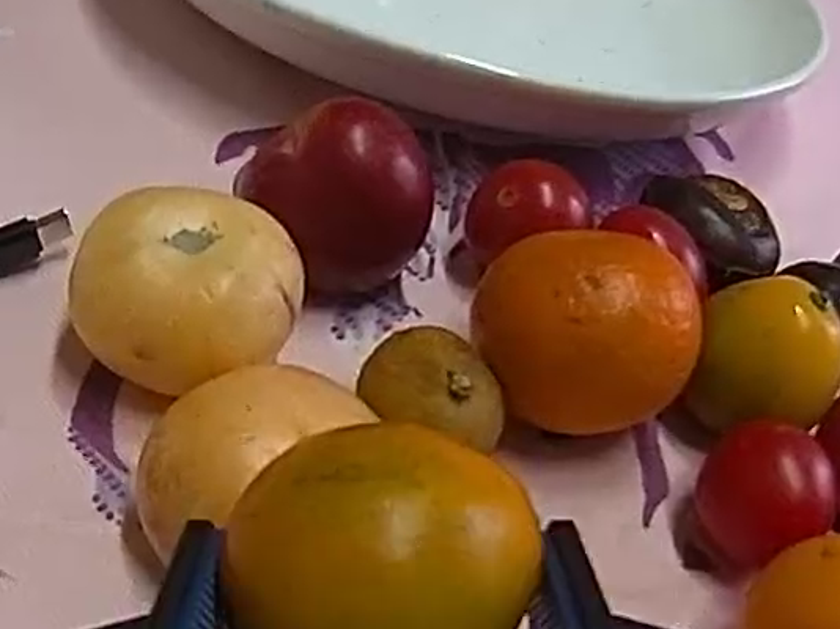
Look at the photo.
width across the small orange located at (587,323) = 2 inches.
greater camera distance (the small orange located at (587,323), the white plate) = The white plate.
distance from the white plate located at (647,25) to the small orange located at (587,323) = 8 inches.
